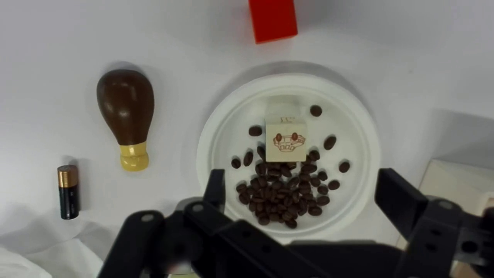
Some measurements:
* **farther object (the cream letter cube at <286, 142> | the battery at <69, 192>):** battery
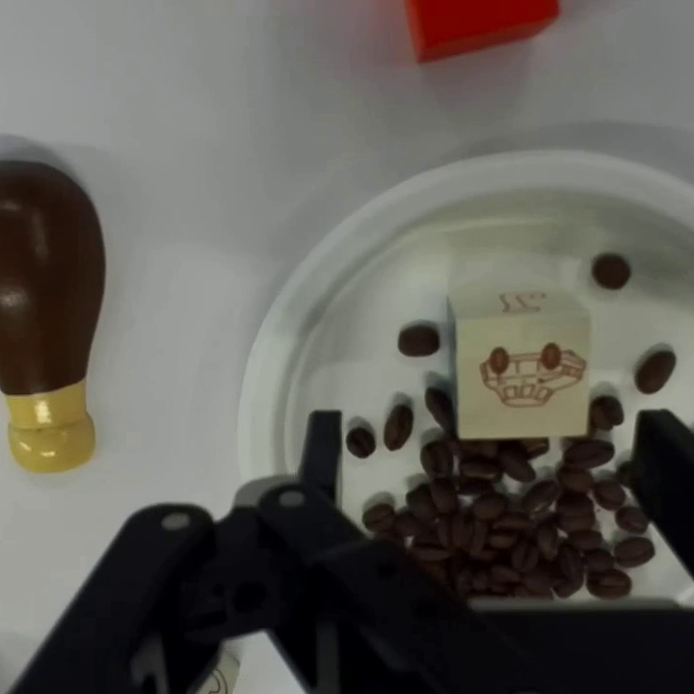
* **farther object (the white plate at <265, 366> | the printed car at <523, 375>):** white plate
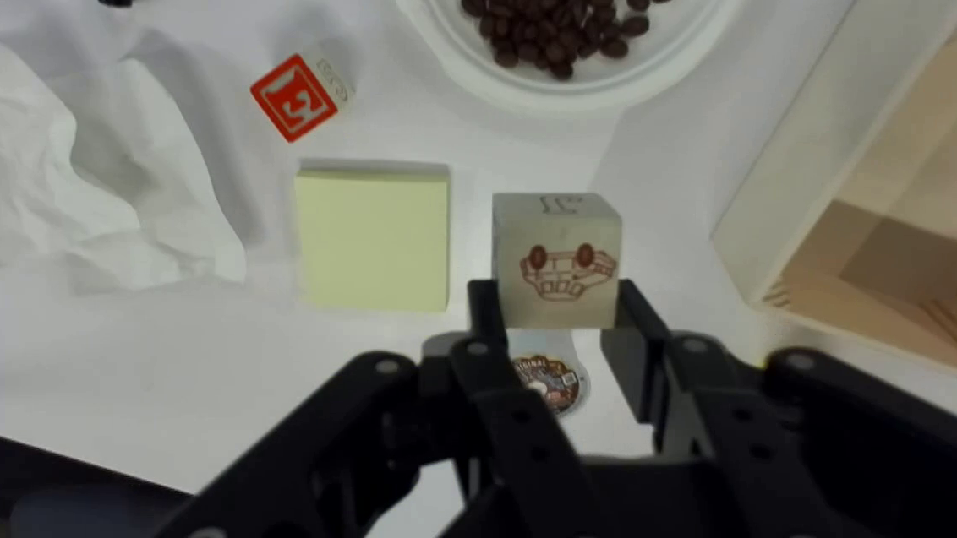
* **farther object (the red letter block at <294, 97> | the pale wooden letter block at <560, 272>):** red letter block
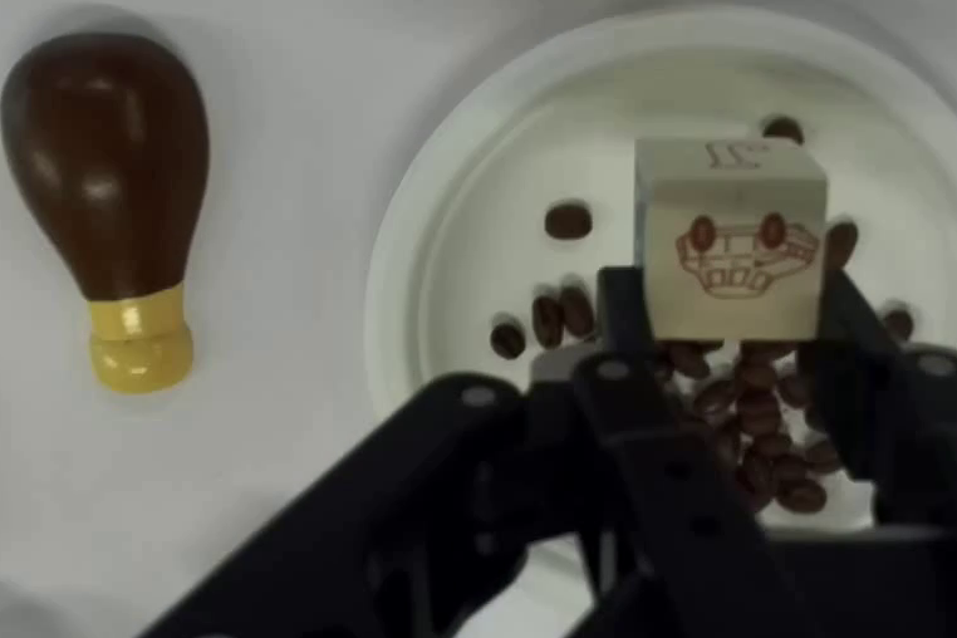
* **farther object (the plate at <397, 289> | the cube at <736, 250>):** plate
